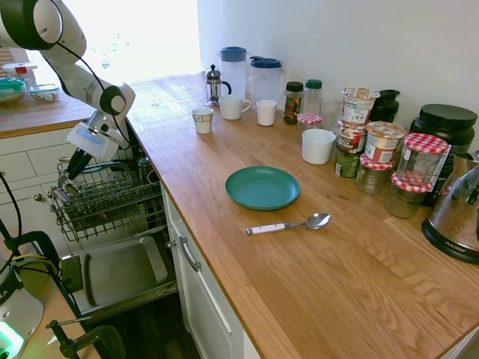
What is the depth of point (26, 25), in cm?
45.9
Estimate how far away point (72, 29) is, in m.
0.619
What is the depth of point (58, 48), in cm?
62.5
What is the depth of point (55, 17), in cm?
49.0
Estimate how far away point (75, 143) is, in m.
0.952
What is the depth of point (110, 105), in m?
0.860
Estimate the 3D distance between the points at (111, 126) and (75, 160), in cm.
16.1
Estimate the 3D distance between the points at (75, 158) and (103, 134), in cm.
13.1
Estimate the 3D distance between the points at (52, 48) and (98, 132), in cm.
42.0
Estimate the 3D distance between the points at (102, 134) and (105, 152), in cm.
5.7
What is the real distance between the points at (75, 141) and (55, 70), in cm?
23.7
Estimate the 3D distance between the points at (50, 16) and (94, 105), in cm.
39.3
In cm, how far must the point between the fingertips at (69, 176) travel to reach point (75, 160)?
5.3
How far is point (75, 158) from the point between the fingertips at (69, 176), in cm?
6.1
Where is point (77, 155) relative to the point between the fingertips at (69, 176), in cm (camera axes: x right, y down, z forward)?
2.2, -6.5, 0.3
